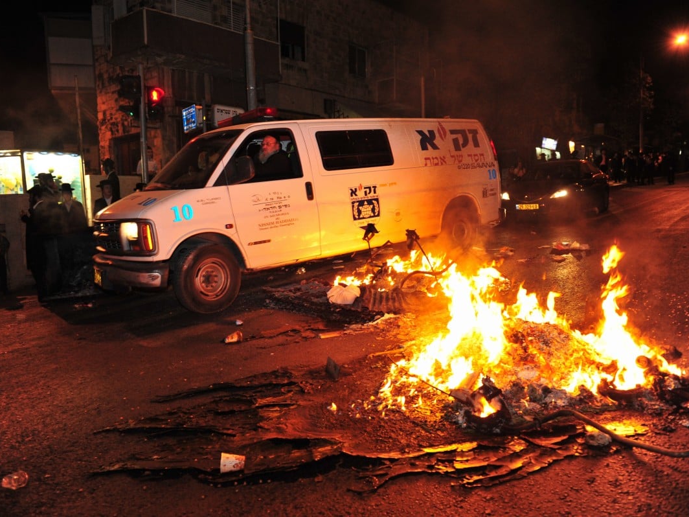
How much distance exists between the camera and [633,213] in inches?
592

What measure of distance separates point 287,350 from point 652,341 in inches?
130

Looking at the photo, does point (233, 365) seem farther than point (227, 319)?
No

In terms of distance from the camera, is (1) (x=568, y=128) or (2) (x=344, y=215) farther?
(1) (x=568, y=128)

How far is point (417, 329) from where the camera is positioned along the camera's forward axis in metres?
5.75

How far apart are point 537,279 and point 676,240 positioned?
402 cm

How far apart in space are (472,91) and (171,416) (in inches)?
1086

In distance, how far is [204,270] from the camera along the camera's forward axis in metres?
6.92

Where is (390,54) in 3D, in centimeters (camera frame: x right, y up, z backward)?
(218, 972, -2664)

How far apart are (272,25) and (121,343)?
18.2 meters

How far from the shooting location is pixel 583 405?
3.71 m

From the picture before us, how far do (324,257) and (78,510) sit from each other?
5.31 m

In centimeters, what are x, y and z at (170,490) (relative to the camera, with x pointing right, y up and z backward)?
(-93, -125, -303)

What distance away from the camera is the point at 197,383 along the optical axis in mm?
4659

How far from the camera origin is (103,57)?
838 inches

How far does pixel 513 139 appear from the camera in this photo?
97.0ft

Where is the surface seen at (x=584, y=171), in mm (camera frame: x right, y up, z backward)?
(6247, 2267, -14493)

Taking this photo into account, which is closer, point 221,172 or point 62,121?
point 221,172

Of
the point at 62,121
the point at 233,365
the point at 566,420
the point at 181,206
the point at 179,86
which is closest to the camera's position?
the point at 566,420

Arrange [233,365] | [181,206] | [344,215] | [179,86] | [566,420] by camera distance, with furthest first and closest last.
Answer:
1. [179,86]
2. [344,215]
3. [181,206]
4. [233,365]
5. [566,420]

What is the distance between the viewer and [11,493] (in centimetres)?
308

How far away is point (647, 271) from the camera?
774cm

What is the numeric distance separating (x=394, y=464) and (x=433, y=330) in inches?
105
